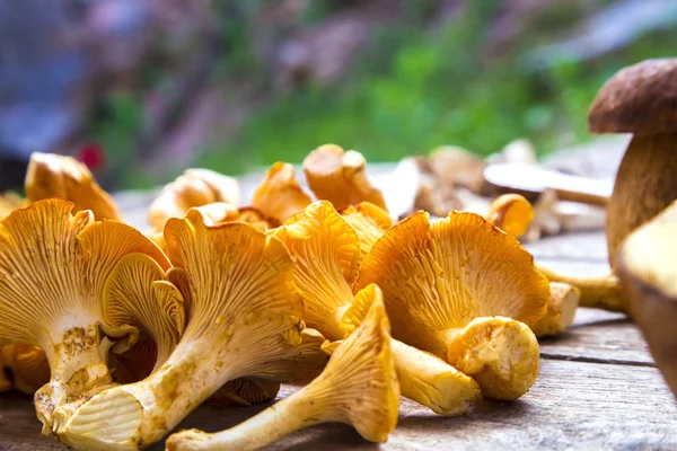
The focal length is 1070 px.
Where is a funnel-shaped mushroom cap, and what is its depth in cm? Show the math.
Position in the image: (450, 277)
Edge pixels: (358, 275), (547, 282)
Size in the image = √((547 − 358)² + (282 − 275)²) = 189 px
Real size ≈ 5.8 cm
Depth = focal length × real size ÷ size in the image = 1070 × 5.8 ÷ 189 = 32.8 cm
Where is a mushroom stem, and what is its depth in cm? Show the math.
Position in the image: (72, 371)
Edge pixels: (43, 433), (97, 327)
Size in the image = √((97 − 43)² + (433 − 327)²) = 119 px
Real size ≈ 3.5 cm
Depth = focal length × real size ÷ size in the image = 1070 × 3.5 ÷ 119 = 31.5 cm
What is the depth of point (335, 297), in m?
0.322
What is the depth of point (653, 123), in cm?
38.1
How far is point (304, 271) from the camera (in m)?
0.320
